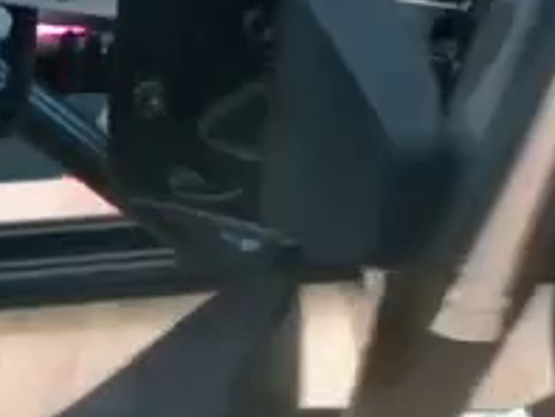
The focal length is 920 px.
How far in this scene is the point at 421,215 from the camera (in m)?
0.078

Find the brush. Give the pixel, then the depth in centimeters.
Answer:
(539, 100), 7.1 centimeters

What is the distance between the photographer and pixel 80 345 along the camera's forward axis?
1.578ft

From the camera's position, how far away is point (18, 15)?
151mm

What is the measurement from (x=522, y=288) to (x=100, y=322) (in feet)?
1.434

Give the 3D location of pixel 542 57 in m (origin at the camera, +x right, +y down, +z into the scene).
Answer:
(0.021, -0.012, 0.069)

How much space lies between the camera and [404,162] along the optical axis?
7.6cm

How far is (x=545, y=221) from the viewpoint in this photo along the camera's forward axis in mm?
75

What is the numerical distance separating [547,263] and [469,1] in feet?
0.244

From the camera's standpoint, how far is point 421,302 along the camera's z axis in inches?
3.28

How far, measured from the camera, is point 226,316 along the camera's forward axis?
8.5 cm

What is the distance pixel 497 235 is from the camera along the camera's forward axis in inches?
3.02

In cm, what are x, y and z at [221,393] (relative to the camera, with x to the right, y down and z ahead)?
(-0.4, 1.4, 7.0)
